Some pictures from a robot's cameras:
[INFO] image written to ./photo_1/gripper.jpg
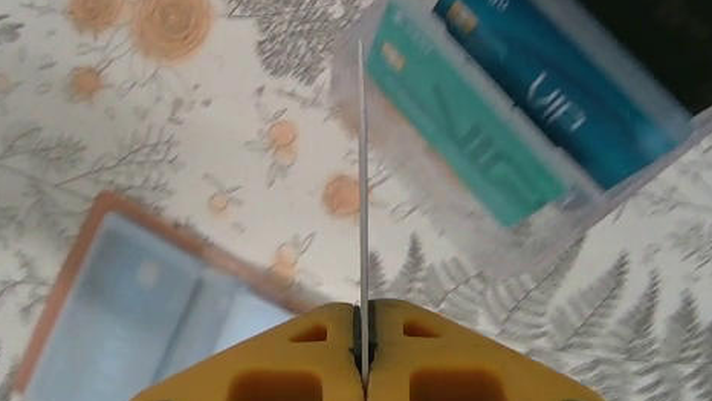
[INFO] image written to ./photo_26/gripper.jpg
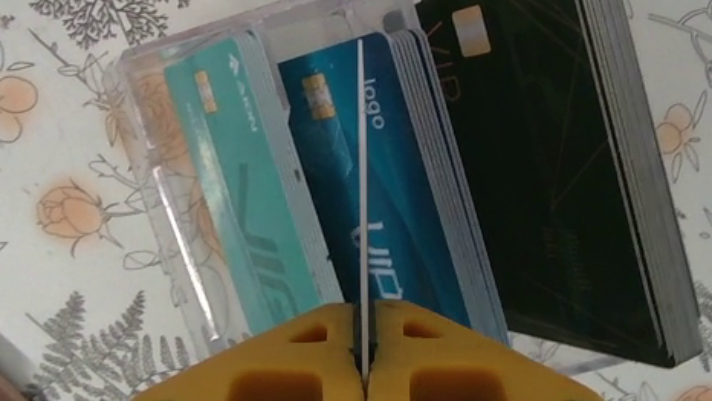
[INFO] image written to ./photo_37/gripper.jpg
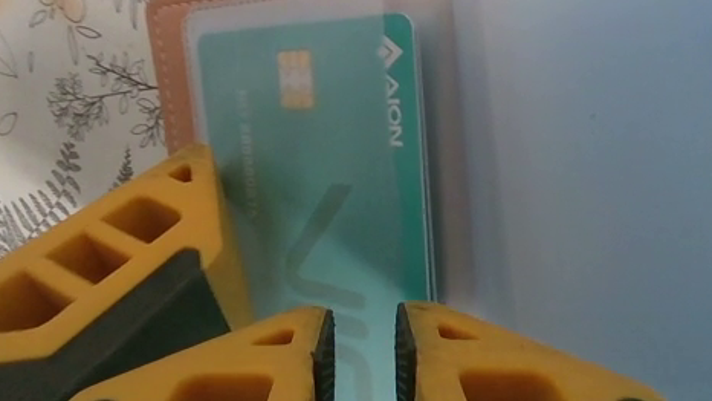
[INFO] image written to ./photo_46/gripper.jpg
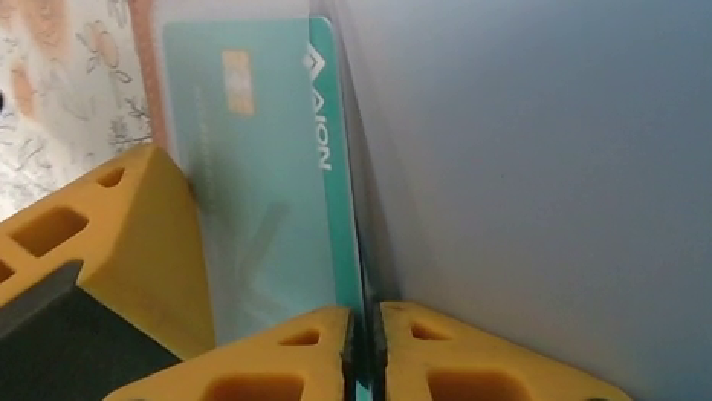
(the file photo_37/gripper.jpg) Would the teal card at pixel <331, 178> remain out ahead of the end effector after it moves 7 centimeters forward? No.
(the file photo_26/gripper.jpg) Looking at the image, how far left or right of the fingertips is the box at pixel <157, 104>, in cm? 6.3 centimeters to the left.
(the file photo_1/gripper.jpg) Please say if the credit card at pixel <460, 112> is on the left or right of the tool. Right.
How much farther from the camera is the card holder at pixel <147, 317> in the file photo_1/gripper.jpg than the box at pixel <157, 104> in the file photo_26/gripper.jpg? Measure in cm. 7.5 centimeters.
